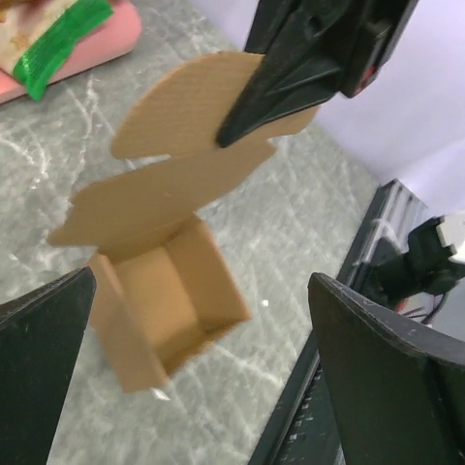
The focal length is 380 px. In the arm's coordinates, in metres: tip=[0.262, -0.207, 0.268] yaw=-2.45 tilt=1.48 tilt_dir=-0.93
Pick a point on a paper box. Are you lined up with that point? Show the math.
Paper box: at (169, 299)
Where the gripper would land if it went straight down: (81, 394)
Error right in the picture: about 0.065 m
Error up in the picture: about 0.094 m
Picture right, in the arm's axes = (cos(yaw), sin(yaw)) = (cos(-2.45), sin(-2.45)) = (-0.770, -0.638)
Picture up, in the arm's axes = (-sin(yaw), cos(yaw)) = (0.638, -0.770)
Move = error right * picture right + error up * picture up = 0.065 * (-0.770, -0.638) + 0.094 * (0.638, -0.770) = (0.010, -0.114) m
New position = tip + move = (0.262, -0.207) + (0.010, -0.114) = (0.272, -0.321) m
Distance to move = sqrt(0.010^2 + (-0.114)^2) = 0.114 m
Lined up (within 0.02 m)? 0.114 >= 0.02, so no
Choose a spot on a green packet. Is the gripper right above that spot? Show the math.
Green packet: at (28, 39)
Where the gripper would land if it went straight down: (81, 394)
Error right in the picture: about -0.138 m
Error up in the picture: about 0.329 m
Picture right, in the arm's axes = (cos(yaw), sin(yaw)) = (cos(-2.45), sin(-2.45)) = (-0.770, -0.638)
Picture up, in the arm's axes = (-sin(yaw), cos(yaw)) = (0.638, -0.770)
Move = error right * picture right + error up * picture up = -0.138 * (-0.770, -0.638) + 0.329 * (0.638, -0.770) = (0.316, -0.165) m
New position = tip + move = (0.262, -0.207) + (0.316, -0.165) = (0.578, -0.372) m
Distance to move = sqrt(0.316^2 + (-0.165)^2) = 0.356 m
Lined up (within 0.02 m)? 0.356 >= 0.02, so no
